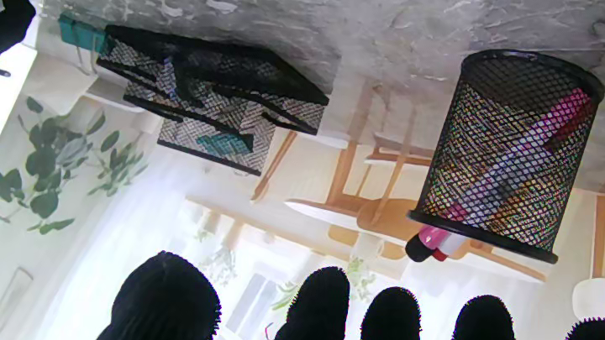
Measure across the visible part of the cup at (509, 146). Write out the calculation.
Physical size: about 7.9 cm
Edge pixels: (443, 126), (578, 168)
Size in the image = sqrt((578 - 443)^2 + (168 - 126)^2) = 141 px
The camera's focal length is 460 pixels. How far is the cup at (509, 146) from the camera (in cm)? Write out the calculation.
Depth = focal length * physical size / size in the image = 460 * 7.9 / 141 = 25.8 cm
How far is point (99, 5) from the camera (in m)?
0.387
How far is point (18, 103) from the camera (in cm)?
102.7
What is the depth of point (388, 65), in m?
0.317
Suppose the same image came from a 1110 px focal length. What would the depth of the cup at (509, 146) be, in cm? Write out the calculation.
Depth = focal length * physical size / size in the image = 1110 * 7.9 / 141 = 62.2 cm
